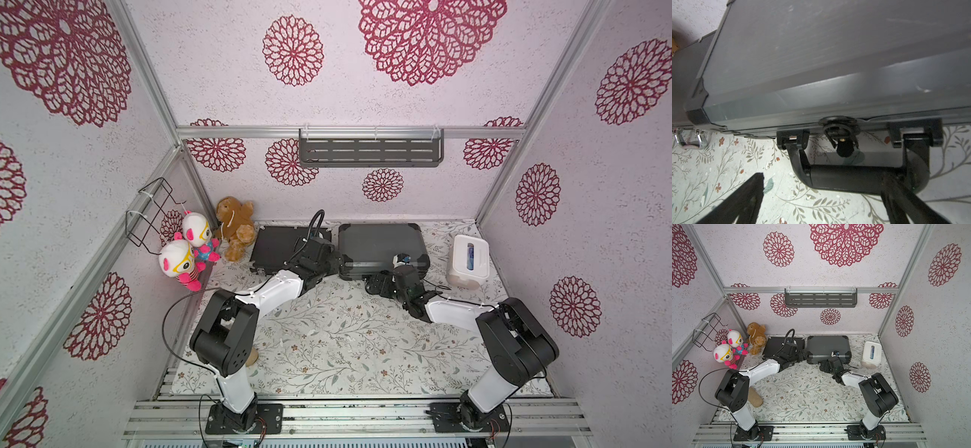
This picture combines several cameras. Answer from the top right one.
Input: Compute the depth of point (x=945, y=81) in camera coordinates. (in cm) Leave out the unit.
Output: 5.8
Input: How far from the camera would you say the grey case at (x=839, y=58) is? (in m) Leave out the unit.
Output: 0.080
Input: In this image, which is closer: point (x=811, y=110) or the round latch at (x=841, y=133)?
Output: point (x=811, y=110)
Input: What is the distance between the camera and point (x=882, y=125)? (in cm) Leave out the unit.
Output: 11.4
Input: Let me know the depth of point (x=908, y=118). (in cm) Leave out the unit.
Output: 9.6
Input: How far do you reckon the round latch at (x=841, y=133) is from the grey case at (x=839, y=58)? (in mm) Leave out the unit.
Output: 58
